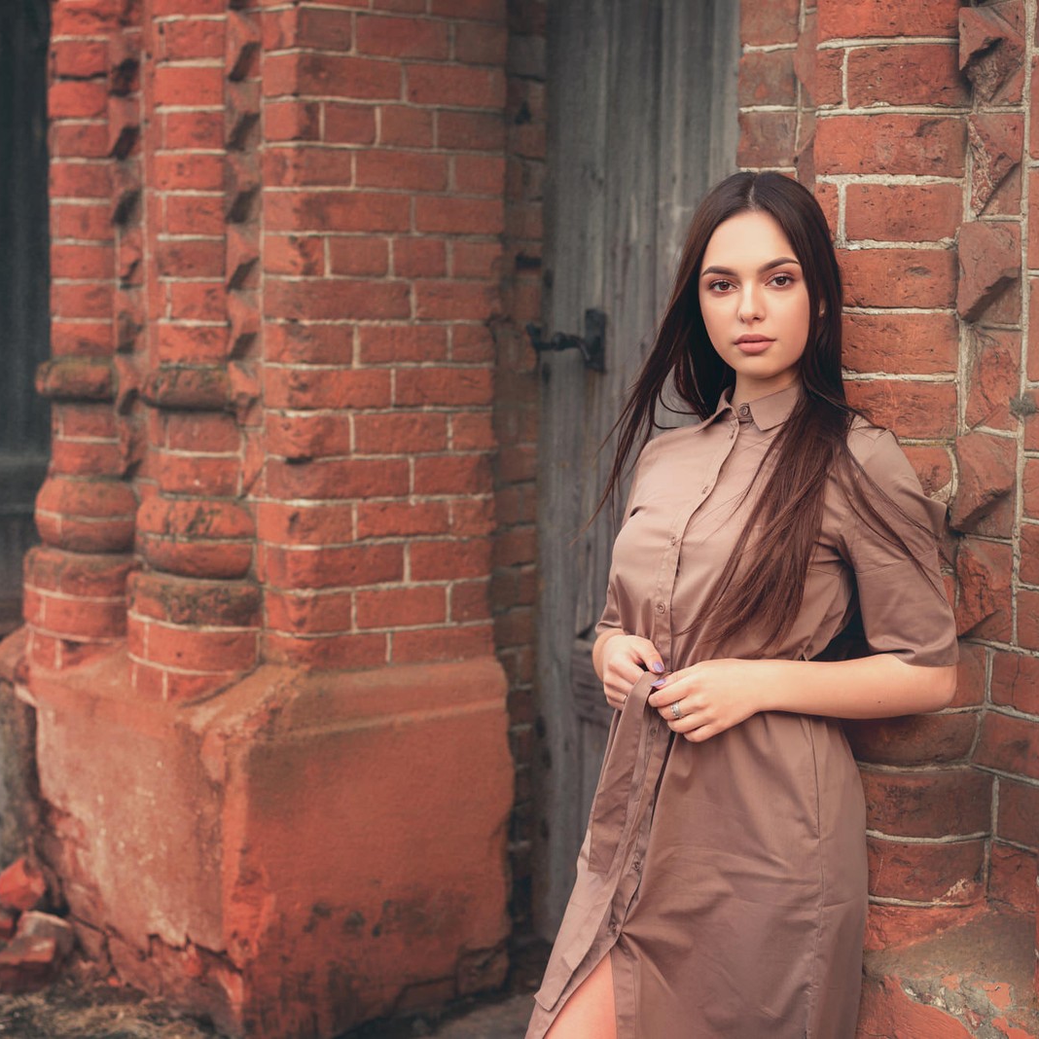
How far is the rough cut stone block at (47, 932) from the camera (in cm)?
412.1
